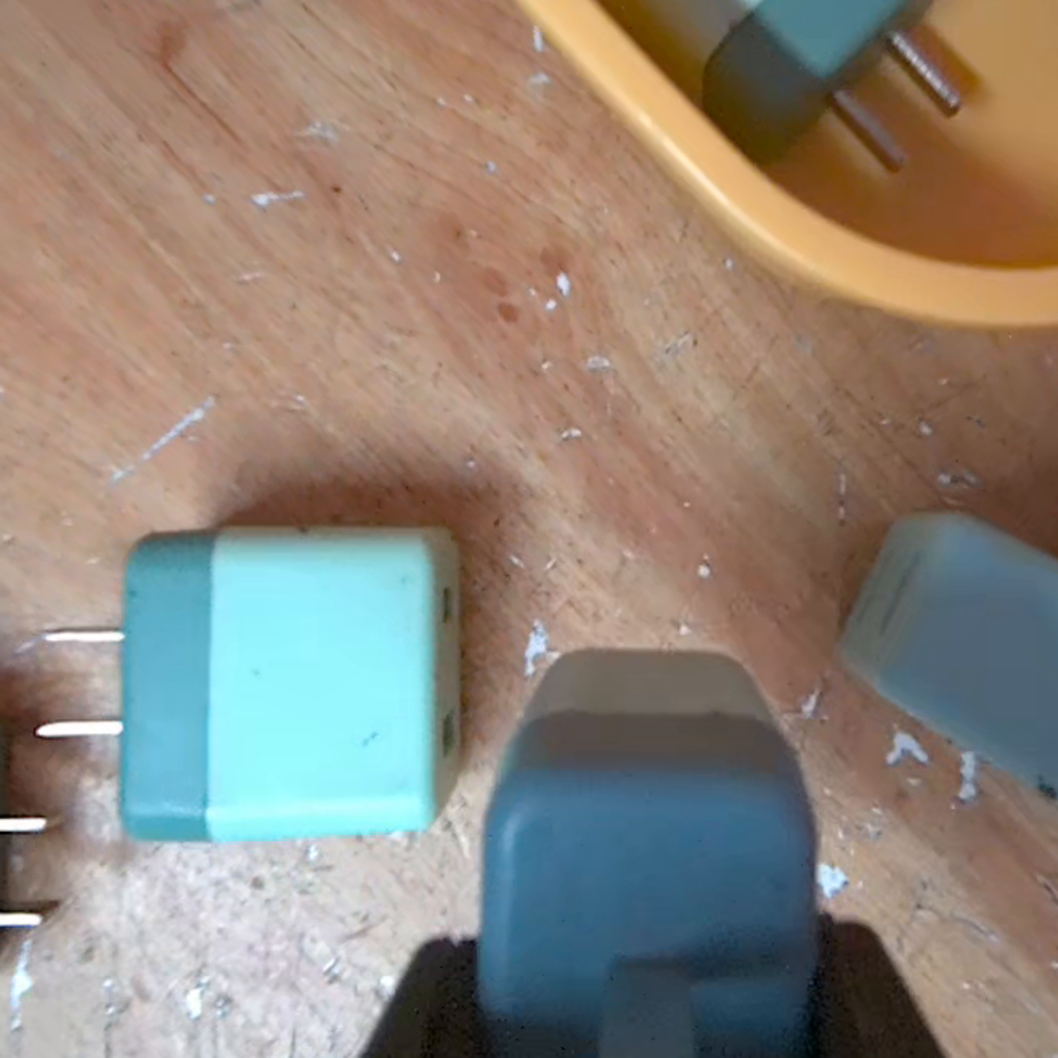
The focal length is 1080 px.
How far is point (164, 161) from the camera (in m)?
0.19
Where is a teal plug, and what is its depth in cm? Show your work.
Pixel: (646, 856)
Endpoints: (478, 988), (815, 999)
Span in pixels = sqrt((815 - 478)^2 + (999 - 988)^2) = 337 px
Physical span: about 2.4 cm
Depth = focal length * physical span / span in pixels = 1080 * 2.4 / 337 = 7.7 cm
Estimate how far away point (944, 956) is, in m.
0.17
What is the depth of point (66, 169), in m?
0.19
